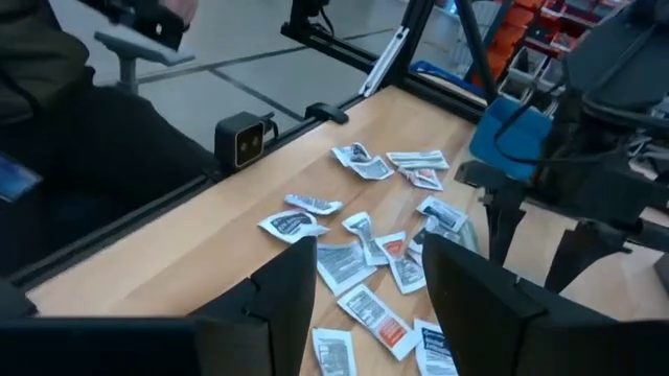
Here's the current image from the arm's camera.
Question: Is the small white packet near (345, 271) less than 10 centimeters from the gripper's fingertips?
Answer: No

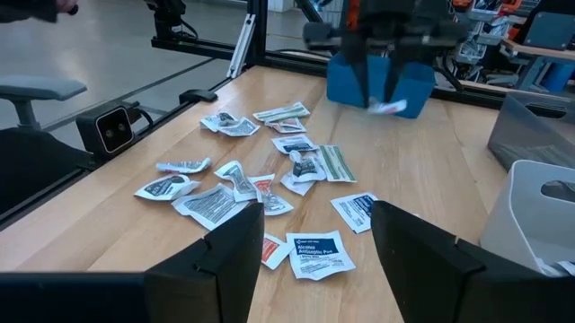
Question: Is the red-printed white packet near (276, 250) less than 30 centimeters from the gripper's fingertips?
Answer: Yes

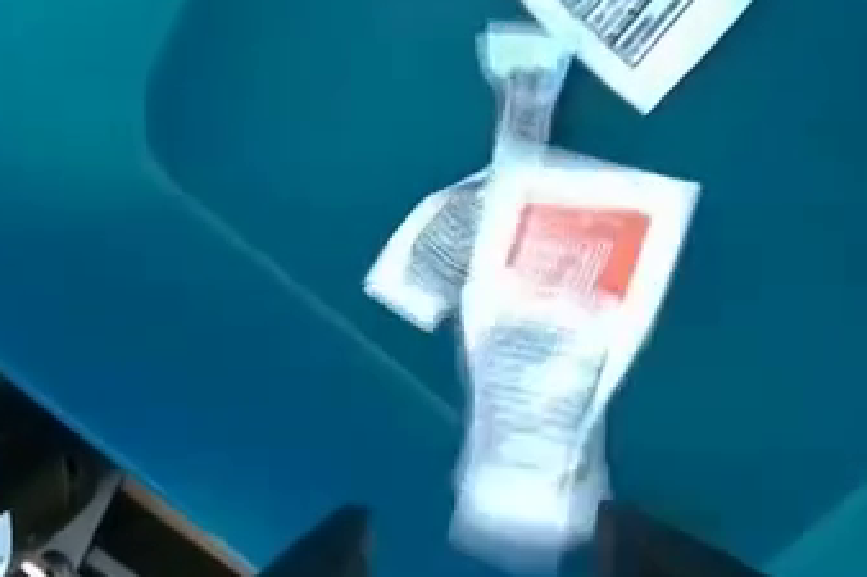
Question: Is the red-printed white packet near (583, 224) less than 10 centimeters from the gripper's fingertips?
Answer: Yes

